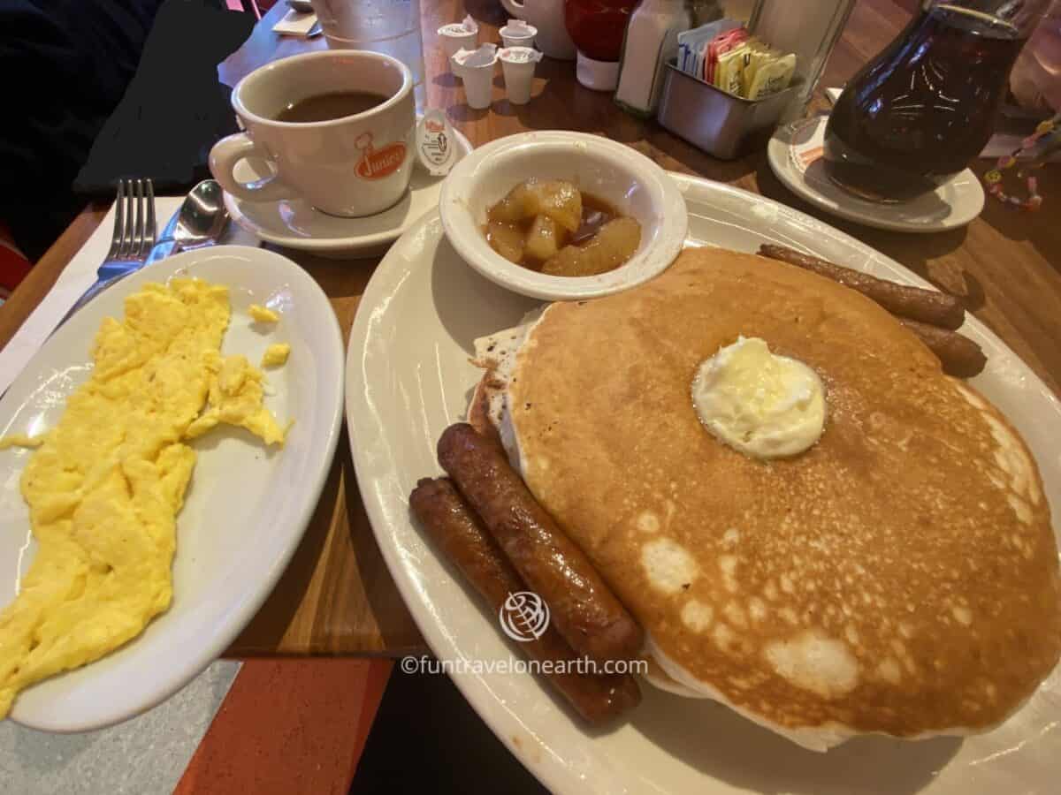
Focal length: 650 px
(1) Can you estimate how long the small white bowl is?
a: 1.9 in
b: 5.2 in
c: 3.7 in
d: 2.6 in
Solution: b
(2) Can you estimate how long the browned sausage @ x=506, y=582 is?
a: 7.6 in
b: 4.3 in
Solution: b
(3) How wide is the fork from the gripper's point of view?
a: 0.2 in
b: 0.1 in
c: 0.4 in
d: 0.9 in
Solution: d
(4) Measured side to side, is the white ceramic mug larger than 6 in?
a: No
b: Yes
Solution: a
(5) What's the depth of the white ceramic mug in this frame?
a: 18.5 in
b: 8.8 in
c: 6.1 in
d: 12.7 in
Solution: d
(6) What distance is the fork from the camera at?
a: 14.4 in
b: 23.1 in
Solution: a
